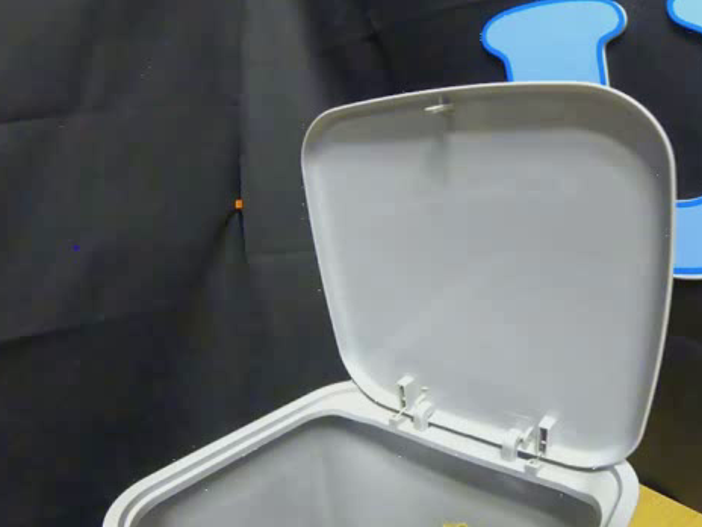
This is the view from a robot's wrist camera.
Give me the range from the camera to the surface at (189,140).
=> Approximately 642 millimetres.
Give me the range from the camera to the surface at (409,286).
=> Approximately 265 millimetres.
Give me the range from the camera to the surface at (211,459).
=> Approximately 233 millimetres.
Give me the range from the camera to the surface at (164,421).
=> Approximately 690 millimetres.
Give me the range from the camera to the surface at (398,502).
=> Approximately 287 millimetres.
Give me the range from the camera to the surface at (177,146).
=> Approximately 630 millimetres.
